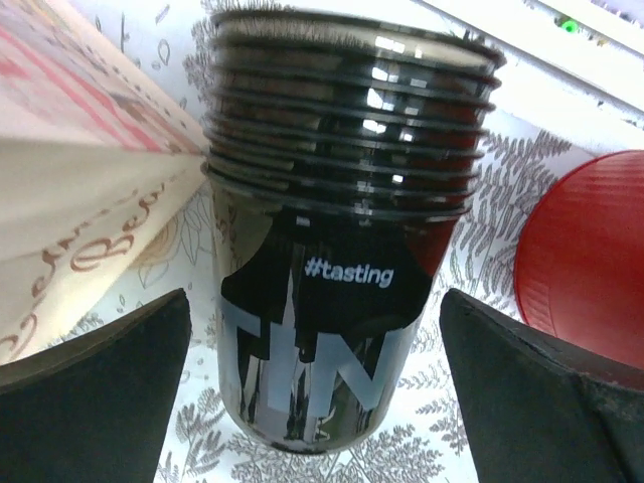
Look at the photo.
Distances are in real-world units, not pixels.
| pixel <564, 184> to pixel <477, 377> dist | 12 centimetres |
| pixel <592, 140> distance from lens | 20 centimetres |
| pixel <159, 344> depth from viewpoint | 12 centimetres |
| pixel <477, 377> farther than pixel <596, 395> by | 5 centimetres |
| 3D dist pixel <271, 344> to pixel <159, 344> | 3 centimetres |
